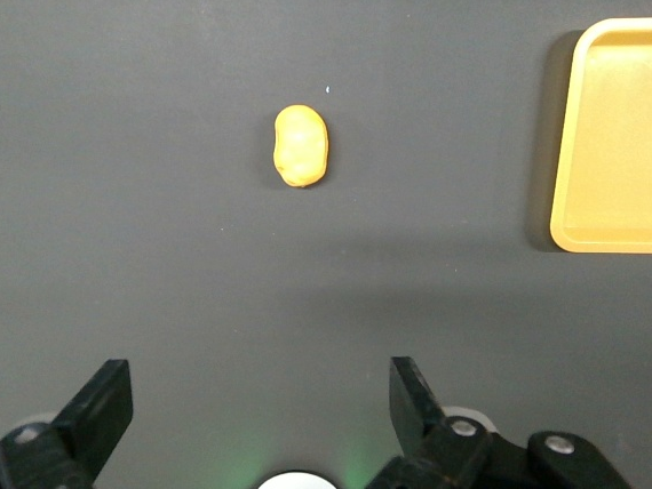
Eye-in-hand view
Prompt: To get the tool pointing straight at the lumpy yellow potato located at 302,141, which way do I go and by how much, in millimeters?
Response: You'd go 24 millimetres to the right and 120 millimetres up.

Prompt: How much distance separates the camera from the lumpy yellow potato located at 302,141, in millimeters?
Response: I'd say 496 millimetres.

